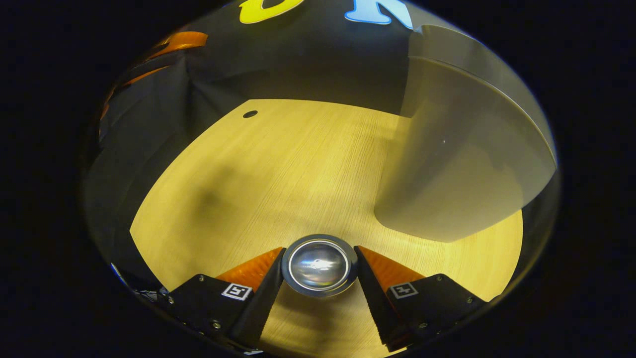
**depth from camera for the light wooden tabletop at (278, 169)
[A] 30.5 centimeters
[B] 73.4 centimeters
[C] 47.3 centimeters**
A

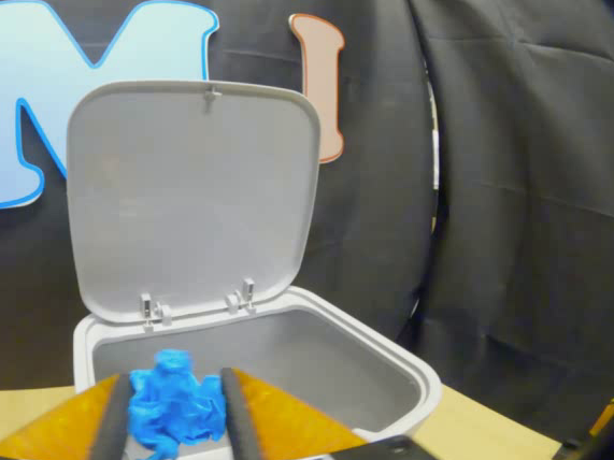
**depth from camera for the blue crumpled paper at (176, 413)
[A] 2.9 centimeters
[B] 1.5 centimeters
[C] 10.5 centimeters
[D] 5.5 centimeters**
C

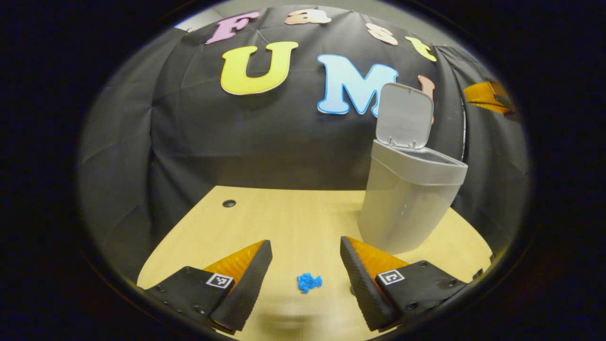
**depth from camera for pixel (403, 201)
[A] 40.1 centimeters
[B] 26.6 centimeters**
B

